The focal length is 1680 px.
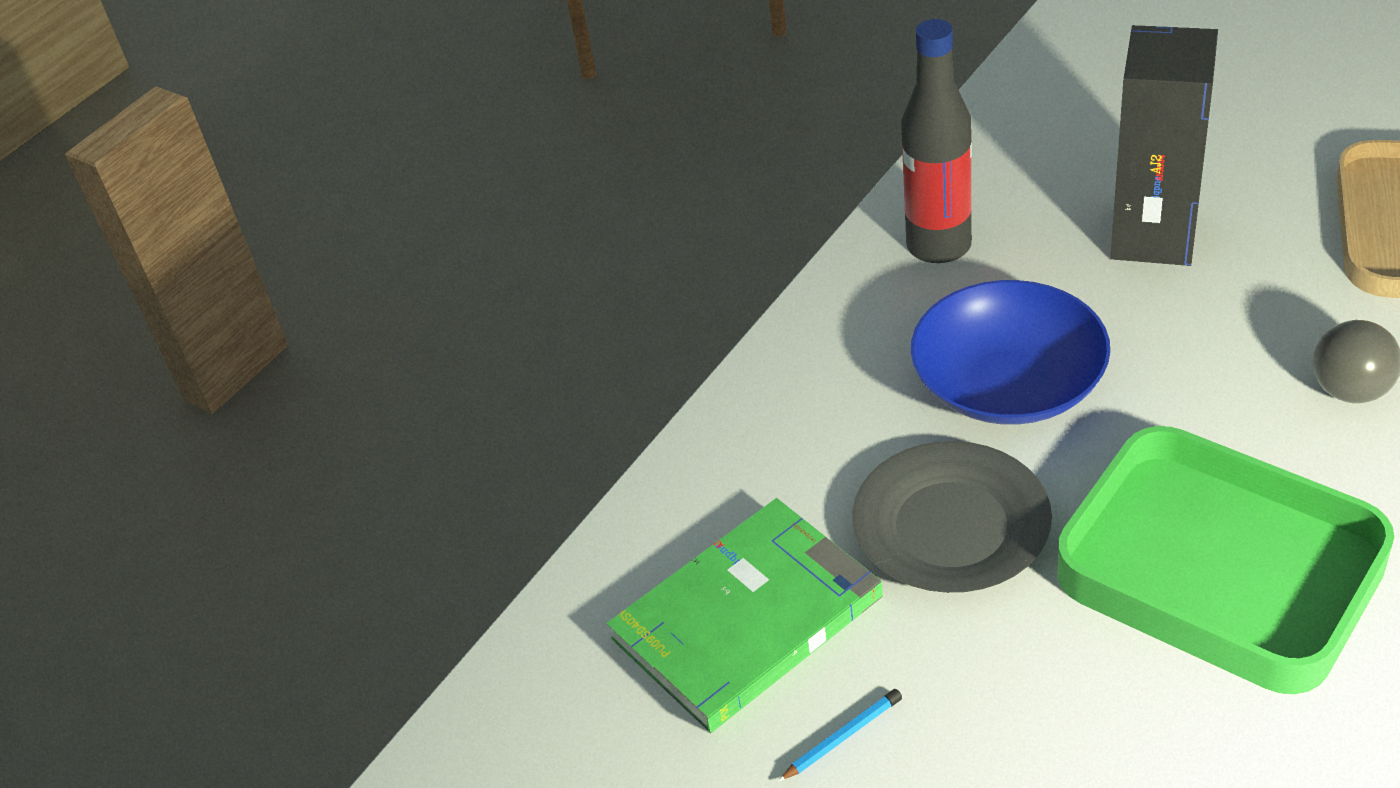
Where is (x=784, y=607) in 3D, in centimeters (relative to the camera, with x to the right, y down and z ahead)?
(6.3, 16.0, 125.8)

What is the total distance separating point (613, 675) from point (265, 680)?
1.209 meters

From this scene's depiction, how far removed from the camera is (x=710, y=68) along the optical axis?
10.568ft

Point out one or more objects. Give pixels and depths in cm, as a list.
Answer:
- pencil (843, 733): 118.8 cm
- book (744, 613): 125.8 cm

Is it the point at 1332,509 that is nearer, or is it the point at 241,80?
the point at 1332,509

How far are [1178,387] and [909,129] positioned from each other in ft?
1.030

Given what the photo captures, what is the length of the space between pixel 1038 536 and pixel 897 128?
1.838m

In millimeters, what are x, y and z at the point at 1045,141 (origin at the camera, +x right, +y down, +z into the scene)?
(336, -246, 1637)

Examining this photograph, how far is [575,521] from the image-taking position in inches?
96.88

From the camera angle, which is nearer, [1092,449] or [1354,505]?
[1354,505]

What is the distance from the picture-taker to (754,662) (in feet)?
4.023

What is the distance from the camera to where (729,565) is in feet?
4.238

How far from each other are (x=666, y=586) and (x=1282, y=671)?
1.468 feet

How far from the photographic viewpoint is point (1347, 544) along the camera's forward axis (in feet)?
4.125

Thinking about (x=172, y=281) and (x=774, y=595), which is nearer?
(x=774, y=595)

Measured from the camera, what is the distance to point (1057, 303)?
1.432 m

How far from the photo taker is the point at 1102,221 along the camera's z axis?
5.073 feet

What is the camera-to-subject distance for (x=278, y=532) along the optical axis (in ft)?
8.252
